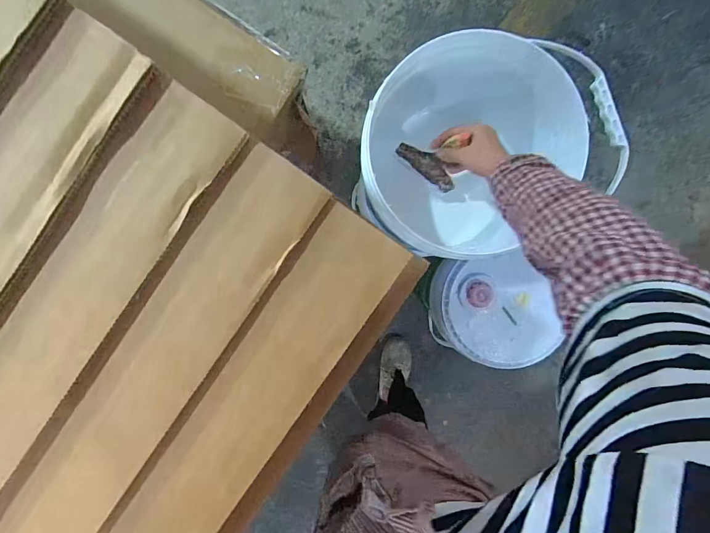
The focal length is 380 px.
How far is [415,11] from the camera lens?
1299mm

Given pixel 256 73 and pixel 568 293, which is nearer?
pixel 568 293

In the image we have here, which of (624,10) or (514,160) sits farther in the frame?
(624,10)

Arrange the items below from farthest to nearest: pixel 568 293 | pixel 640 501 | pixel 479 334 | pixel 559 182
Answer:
pixel 479 334 > pixel 559 182 > pixel 568 293 > pixel 640 501

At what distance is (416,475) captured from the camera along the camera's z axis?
494 millimetres

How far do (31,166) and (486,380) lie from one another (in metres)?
1.24

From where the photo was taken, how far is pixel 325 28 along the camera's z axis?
129.4cm

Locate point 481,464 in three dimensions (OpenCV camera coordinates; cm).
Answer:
(40.4, 63.2, 122.9)

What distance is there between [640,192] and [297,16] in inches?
53.05

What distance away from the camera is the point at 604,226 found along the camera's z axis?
333 mm

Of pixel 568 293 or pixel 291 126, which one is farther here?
pixel 291 126

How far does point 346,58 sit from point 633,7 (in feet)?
3.17

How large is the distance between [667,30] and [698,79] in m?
0.19

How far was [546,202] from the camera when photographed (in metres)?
0.39

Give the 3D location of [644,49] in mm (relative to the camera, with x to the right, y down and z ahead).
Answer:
(980, -732, 1297)

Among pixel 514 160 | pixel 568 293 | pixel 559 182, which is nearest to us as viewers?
pixel 568 293

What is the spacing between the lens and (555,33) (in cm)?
136.4

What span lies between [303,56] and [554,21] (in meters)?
0.89

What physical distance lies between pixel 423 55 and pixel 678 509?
54.1cm

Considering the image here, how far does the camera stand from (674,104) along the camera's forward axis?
50.99 inches

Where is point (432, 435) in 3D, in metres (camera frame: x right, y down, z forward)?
(0.272, 0.589, 1.337)

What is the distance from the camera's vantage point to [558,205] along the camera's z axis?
38.3cm

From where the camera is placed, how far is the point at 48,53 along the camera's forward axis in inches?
4.96
